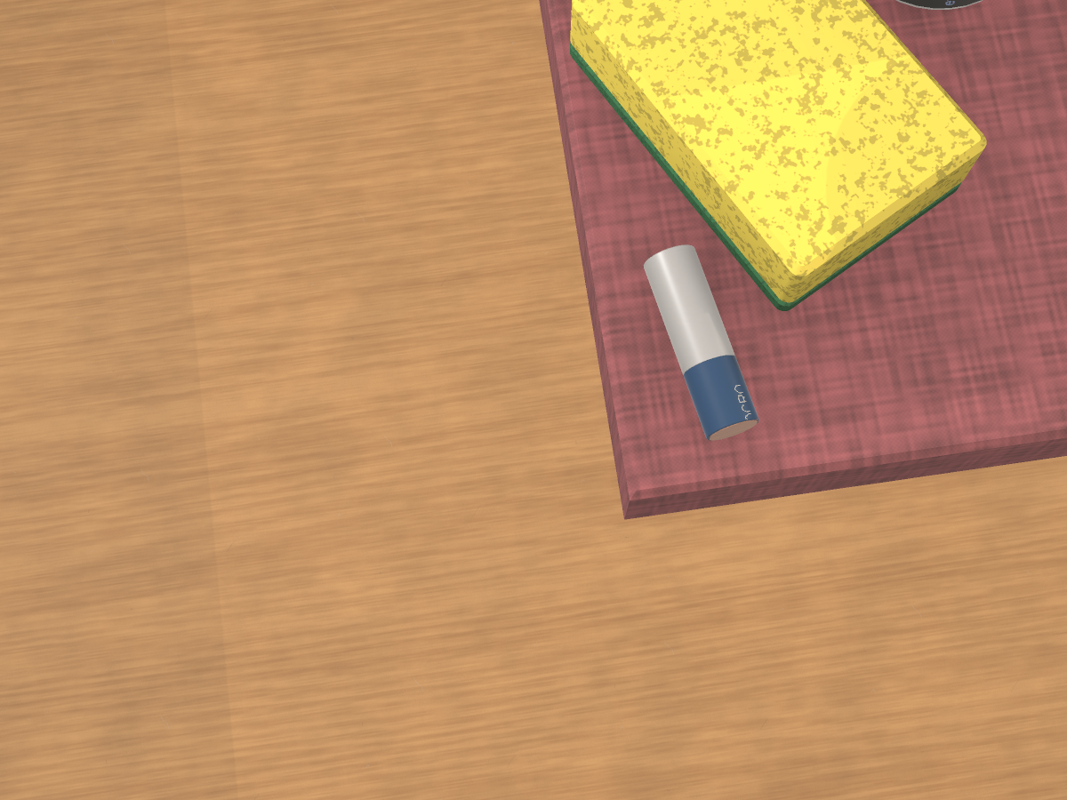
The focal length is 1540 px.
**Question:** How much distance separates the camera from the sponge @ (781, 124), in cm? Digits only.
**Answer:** 39.3

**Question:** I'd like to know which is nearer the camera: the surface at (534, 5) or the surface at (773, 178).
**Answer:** surface at (773, 178)

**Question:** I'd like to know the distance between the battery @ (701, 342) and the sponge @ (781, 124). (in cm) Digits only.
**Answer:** 5.9

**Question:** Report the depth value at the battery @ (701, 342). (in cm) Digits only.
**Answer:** 39.4

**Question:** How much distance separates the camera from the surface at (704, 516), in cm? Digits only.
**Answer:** 126.0

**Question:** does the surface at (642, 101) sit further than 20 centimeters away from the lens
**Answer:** Yes.

